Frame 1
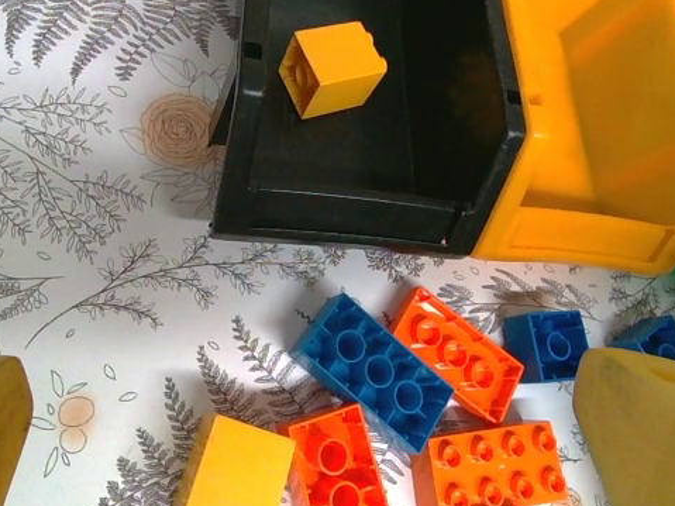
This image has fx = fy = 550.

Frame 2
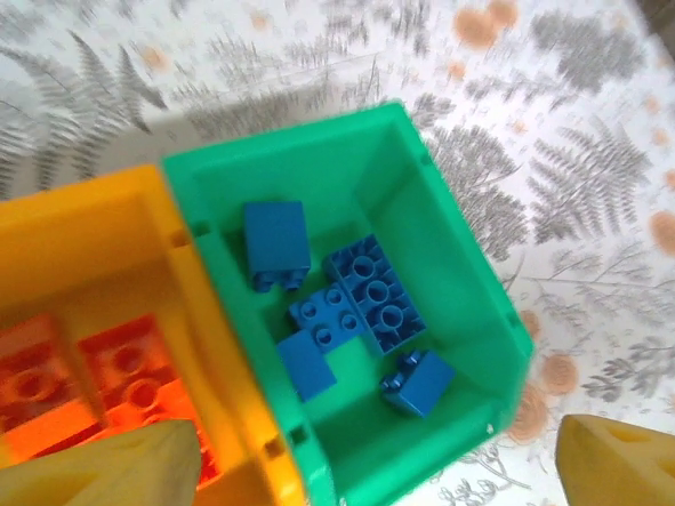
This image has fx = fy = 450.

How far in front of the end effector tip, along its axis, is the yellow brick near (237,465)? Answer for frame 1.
5.9 cm

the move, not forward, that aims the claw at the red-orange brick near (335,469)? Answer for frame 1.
1.5 cm right and 12.2 cm down

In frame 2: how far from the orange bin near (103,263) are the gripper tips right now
18.5 cm

